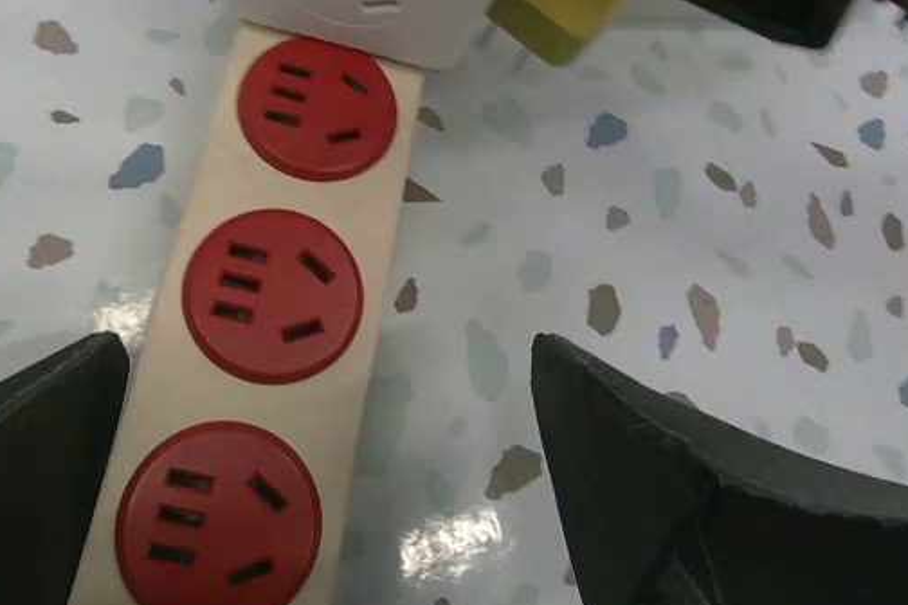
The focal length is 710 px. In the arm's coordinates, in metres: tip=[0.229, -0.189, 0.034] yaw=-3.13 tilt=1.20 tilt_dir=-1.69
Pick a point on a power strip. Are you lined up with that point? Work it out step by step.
Power strip: at (285, 299)
Where the gripper would land if it went straight down: (325, 350)
Error right in the picture ≈ -0.012 m
Error up in the picture ≈ 0.006 m
Picture right, in the arm's axes = (cos(yaw), sin(yaw)) = (cos(-3.13), sin(-3.13)) = (-1.000, -0.012)
Picture up, in the arm's axes = (-sin(yaw), cos(yaw)) = (0.012, -1.000)
Move = error right * picture right + error up * picture up = -0.012 * (-1.000, -0.012) + 0.006 * (0.012, -1.000) = (0.012, -0.006) m
Target = tip + move = (0.229, -0.189) + (0.012, -0.006) = (0.241, -0.195) m
Distance to move = sqrt(0.012^2 + (-0.006)^2) = 0.013 m
Lined up (within 0.02 m)? 0.013 < 0.02, so yes
